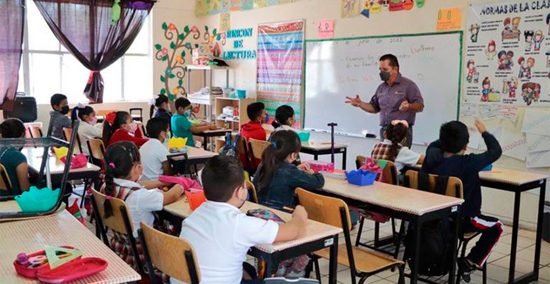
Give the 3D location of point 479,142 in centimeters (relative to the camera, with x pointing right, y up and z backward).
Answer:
(202, -1, -517)

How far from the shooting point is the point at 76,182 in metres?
6.54

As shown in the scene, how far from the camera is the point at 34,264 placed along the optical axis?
5.34ft

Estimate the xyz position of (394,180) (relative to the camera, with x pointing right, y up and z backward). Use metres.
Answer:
(0.87, -0.28, -3.80)

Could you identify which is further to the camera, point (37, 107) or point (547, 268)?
point (37, 107)

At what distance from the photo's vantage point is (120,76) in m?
8.95

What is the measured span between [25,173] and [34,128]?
317 centimetres

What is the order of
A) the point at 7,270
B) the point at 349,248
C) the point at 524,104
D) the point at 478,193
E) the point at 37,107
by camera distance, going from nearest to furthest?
the point at 7,270 < the point at 349,248 < the point at 478,193 < the point at 524,104 < the point at 37,107

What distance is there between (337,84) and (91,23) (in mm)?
4157

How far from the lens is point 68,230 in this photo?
211 centimetres

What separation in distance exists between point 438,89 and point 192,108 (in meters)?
4.63

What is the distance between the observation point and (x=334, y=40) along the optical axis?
21.8ft

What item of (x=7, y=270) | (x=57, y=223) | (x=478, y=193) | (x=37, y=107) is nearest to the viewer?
(x=7, y=270)

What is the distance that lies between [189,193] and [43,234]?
29.9 inches

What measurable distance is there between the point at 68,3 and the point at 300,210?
7030mm

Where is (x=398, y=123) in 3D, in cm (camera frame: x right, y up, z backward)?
(97, 14, -412)

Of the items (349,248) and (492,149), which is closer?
(349,248)

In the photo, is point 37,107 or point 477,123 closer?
point 477,123

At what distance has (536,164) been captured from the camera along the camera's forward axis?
15.5 ft

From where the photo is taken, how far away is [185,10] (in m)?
9.05

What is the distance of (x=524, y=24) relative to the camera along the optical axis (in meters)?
4.74

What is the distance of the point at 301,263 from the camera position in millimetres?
2791

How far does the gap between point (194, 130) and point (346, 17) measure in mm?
2335
